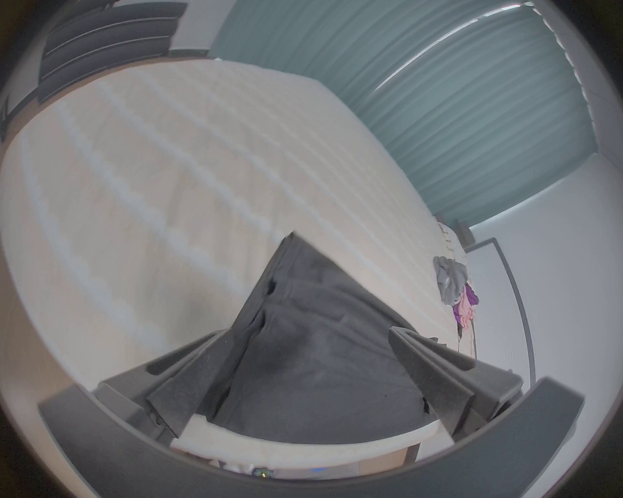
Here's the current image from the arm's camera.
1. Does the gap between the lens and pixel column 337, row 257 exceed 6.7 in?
Yes.
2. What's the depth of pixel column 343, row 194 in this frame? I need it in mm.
About 345 mm.
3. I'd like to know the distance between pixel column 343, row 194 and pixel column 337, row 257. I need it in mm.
About 158 mm.
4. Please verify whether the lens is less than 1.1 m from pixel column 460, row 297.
Yes.
